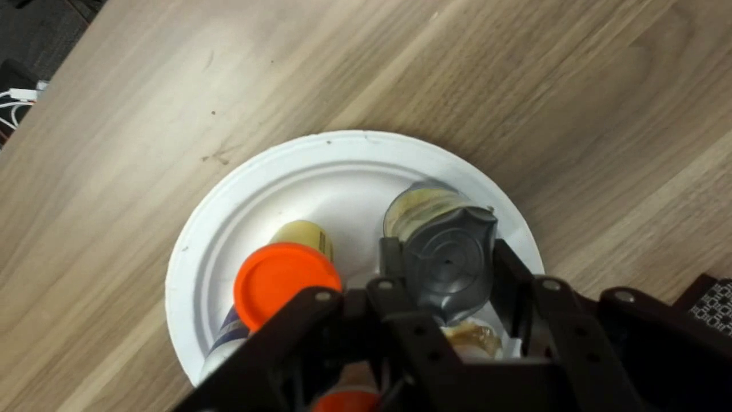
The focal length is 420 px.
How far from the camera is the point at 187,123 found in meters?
0.228

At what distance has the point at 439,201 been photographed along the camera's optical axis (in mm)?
177

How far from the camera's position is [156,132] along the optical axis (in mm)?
230

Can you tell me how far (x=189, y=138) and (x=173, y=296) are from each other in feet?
0.290

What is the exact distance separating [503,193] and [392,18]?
107 mm

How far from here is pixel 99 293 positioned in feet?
0.848

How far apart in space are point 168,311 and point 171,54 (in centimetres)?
14.0

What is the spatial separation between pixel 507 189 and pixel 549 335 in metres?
0.152

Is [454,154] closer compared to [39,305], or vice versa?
[454,154]

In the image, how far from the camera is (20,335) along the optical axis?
10.52 inches

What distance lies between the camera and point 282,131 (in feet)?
0.753

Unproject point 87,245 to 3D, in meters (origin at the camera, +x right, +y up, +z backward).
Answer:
(-0.167, -0.022, -0.249)

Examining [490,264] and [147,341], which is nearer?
[490,264]

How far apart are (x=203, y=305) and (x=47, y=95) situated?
14.0cm

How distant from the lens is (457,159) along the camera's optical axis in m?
0.216

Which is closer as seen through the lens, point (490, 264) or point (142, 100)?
point (490, 264)

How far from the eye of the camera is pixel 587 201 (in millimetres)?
243

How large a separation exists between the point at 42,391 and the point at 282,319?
0.906 ft

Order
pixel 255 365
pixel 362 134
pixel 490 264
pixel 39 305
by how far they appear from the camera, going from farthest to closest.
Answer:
1. pixel 39 305
2. pixel 362 134
3. pixel 490 264
4. pixel 255 365

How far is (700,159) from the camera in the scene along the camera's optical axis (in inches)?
9.31

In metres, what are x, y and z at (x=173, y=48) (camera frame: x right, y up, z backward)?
(-0.101, 0.083, -0.217)

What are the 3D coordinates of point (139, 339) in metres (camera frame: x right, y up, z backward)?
(-0.146, -0.084, -0.268)

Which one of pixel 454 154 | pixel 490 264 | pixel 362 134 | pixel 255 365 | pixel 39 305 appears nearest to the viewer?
pixel 255 365
